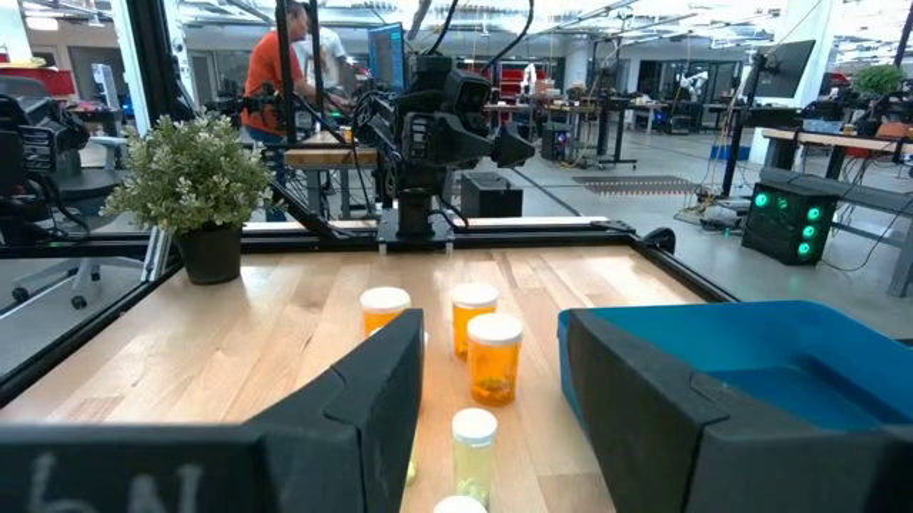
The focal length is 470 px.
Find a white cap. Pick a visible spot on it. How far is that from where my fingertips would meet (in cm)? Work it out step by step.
Where the fingertips would meet: pixel (500, 336), depth ≈ 10.9 cm
White cap: pixel (495, 328), depth ≈ 37.9 cm
Forward = object depth - fingertip depth = 37.9 - 10.9 = 27.0 cm
Right of the fingertips ≈ 2.2 cm
Down from the fingertips ≈ 3.9 cm
Straight-line distance = √(forward² + right² + down²) = √(27.0² + 2.2² + 3.9²) = 27.4 cm
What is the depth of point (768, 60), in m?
3.039
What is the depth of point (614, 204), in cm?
359.6
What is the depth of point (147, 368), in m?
0.437
